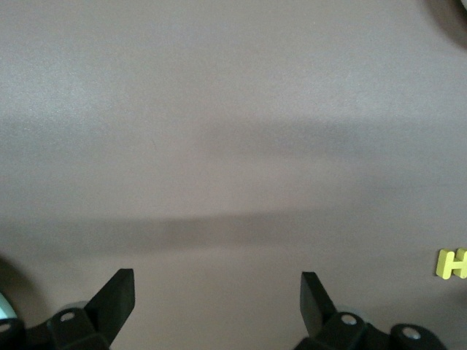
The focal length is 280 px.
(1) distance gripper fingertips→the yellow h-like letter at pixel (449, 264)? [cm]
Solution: 26
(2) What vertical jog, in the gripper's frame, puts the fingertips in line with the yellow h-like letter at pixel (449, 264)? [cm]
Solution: down: 4
